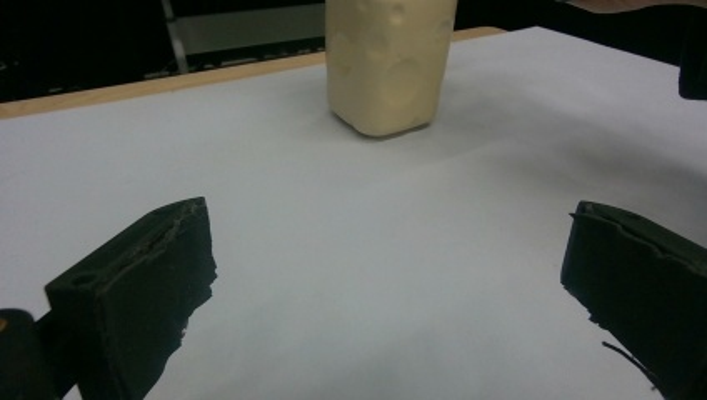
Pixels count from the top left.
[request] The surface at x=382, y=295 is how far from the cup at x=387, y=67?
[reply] About 16.6 cm.
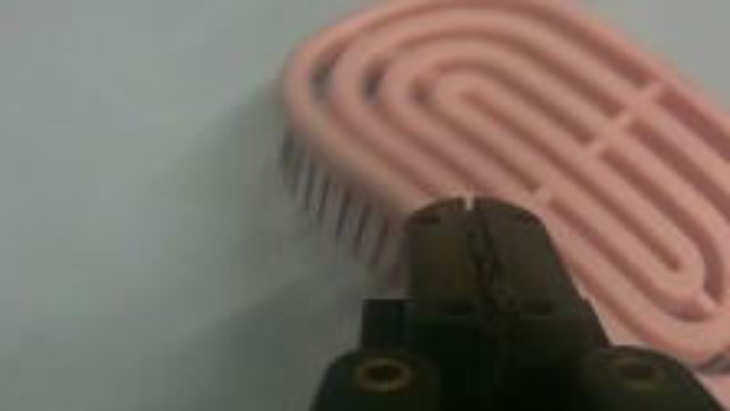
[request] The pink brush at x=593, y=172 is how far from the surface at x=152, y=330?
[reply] About 9.2 cm.
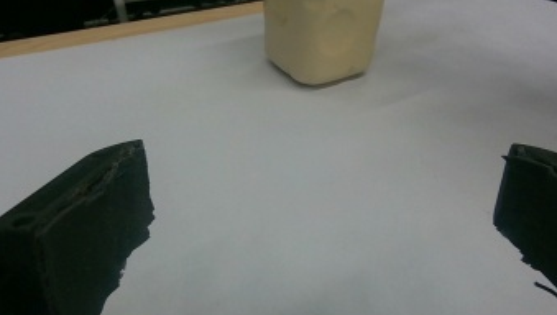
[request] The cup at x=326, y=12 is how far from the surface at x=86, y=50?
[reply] About 25.1 cm.
